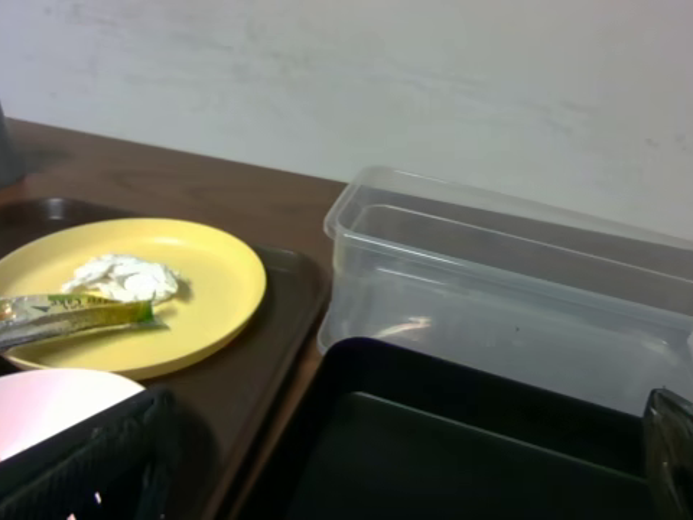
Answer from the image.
> How far away is the black tray at column 495, row 448 from the hand's fingertips?
22.6 cm
